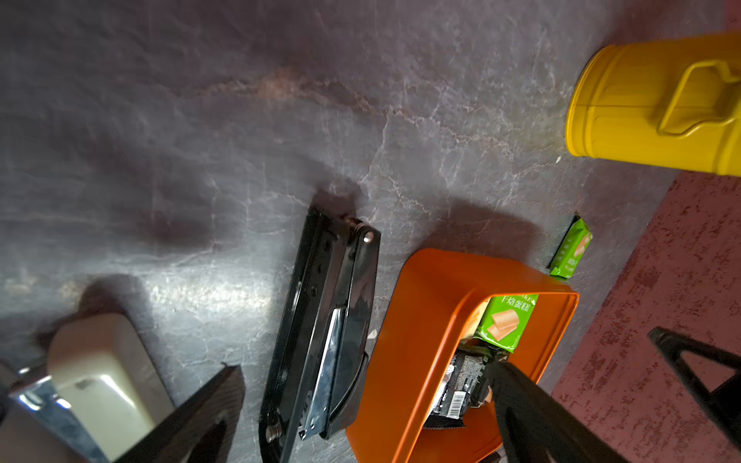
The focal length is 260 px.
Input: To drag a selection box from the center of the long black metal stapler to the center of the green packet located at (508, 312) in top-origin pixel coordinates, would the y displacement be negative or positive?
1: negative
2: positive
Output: 1
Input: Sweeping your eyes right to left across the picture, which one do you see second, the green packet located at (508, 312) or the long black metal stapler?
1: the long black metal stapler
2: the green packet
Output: 1
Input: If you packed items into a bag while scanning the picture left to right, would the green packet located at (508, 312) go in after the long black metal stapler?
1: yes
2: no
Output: 1
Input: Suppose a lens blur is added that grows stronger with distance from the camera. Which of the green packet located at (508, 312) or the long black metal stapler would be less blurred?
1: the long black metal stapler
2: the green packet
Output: 1
